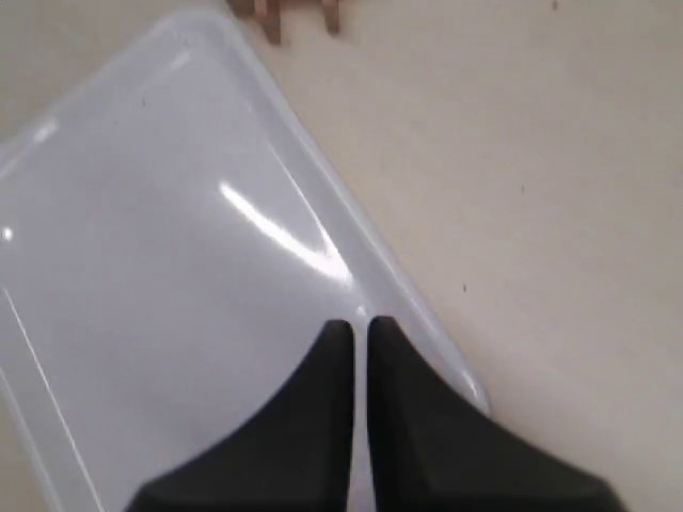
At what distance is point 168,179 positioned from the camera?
275 mm

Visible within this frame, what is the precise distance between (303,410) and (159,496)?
0.028m

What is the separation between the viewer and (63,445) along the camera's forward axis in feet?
0.843

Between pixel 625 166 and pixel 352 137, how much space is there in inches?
4.94

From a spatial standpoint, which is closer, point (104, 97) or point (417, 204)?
point (417, 204)

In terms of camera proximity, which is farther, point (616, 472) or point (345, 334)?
point (616, 472)

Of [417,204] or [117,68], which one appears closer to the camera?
[417,204]

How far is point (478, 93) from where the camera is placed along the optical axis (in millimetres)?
256

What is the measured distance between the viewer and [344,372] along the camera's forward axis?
91 millimetres

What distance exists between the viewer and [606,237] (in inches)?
9.21

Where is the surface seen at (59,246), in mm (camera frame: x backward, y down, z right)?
(-277, 6, -147)

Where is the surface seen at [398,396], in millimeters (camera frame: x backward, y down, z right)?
(-82, 25, 9)

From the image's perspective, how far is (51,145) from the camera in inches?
11.38

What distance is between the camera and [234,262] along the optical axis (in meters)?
0.261

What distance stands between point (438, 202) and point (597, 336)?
0.293 ft

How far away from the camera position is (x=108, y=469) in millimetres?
250

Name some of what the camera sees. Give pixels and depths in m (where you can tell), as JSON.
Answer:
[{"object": "tray", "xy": [160, 213], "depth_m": 0.272}, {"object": "puzzle", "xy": [271, 15]}]

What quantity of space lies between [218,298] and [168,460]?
77 mm
